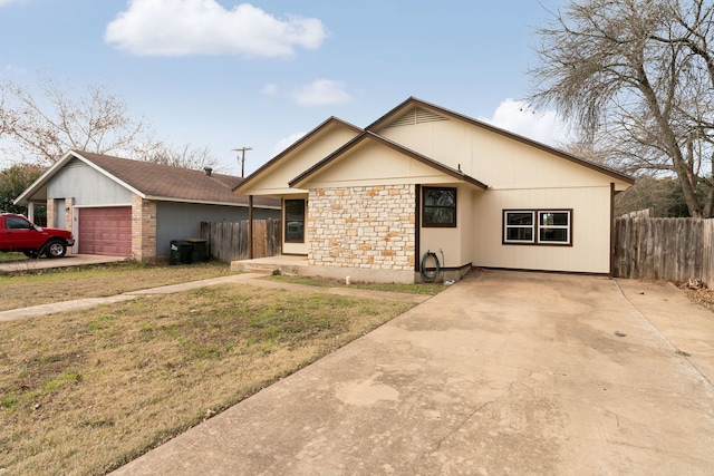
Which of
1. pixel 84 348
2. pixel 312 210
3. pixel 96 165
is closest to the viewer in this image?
pixel 84 348

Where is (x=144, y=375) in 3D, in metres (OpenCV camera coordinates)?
(-2.31, 1.49, 4.09)

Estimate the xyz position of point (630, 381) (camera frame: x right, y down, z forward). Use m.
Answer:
(2.91, 1.53, 4.01)

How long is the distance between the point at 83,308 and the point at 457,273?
902 centimetres

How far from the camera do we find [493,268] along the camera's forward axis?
12.5 m

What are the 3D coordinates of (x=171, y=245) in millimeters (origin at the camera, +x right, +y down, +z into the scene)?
(-7888, 332, 16000)

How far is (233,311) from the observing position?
7145mm

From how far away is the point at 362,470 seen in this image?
2.48 meters

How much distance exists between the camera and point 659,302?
812 centimetres

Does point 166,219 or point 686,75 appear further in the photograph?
point 166,219

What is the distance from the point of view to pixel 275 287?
10.1 metres

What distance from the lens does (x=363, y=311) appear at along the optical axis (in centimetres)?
708

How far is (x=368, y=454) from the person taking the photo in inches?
105

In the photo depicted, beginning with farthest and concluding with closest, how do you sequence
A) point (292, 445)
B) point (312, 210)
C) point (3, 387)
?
point (312, 210), point (3, 387), point (292, 445)

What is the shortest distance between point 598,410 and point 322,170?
9.52 metres

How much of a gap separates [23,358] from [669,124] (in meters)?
16.9

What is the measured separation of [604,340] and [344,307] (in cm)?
433

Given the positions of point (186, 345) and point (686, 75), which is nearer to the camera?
point (186, 345)

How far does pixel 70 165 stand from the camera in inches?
681

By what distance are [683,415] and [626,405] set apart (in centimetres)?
41

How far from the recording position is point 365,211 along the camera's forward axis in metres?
11.0

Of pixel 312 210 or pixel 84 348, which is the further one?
pixel 312 210

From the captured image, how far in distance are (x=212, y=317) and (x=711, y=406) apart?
6664 millimetres
